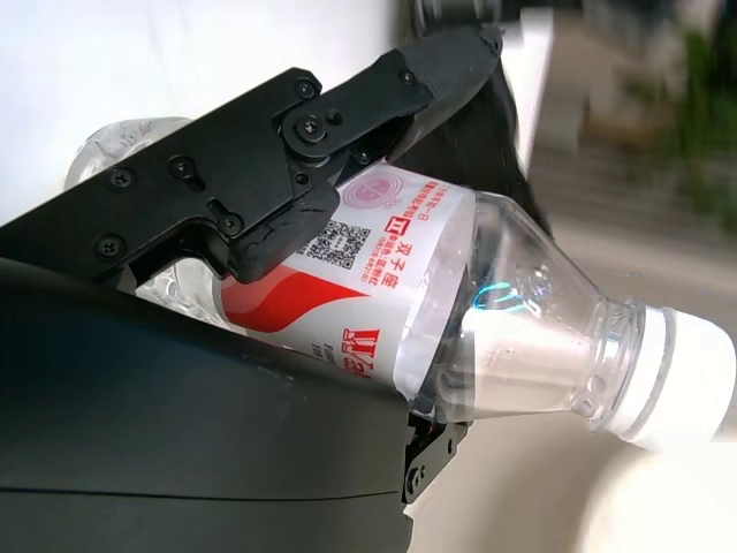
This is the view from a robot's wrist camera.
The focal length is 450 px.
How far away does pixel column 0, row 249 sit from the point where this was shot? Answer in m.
0.062 metres
